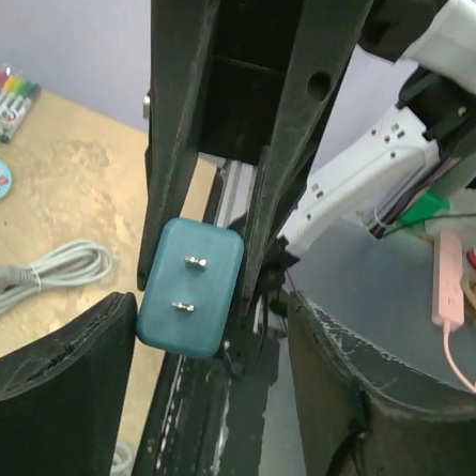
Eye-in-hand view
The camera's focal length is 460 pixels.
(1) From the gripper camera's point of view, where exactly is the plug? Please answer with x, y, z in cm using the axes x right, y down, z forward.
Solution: (-1.3, 2.3, 13.9)
